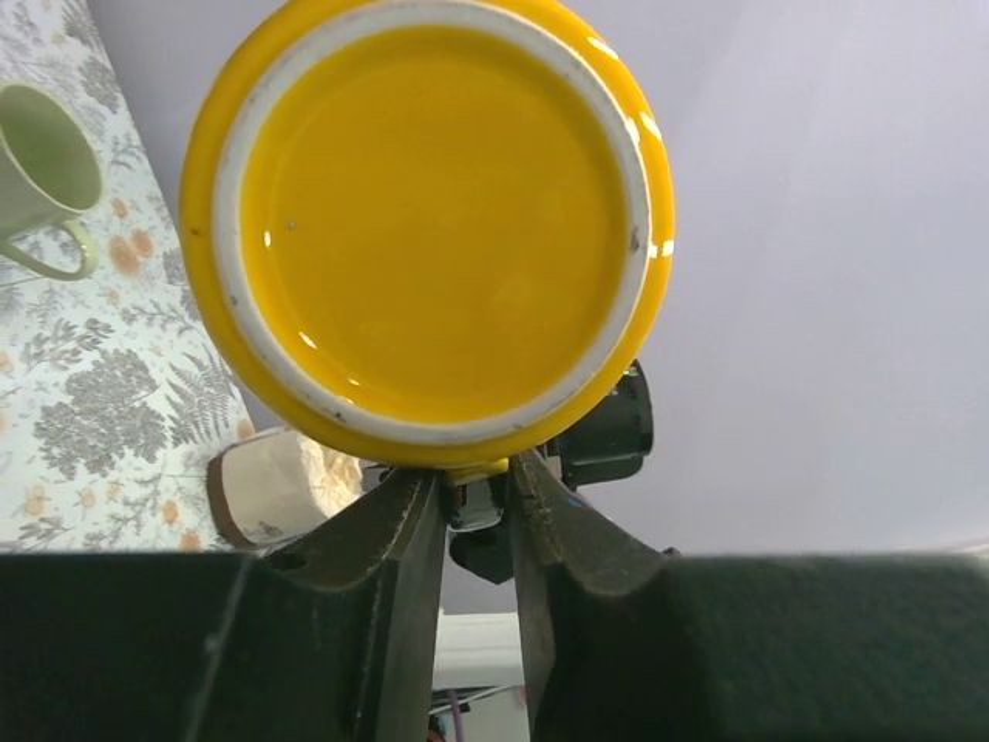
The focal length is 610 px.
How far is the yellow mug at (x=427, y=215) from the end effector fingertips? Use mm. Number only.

69

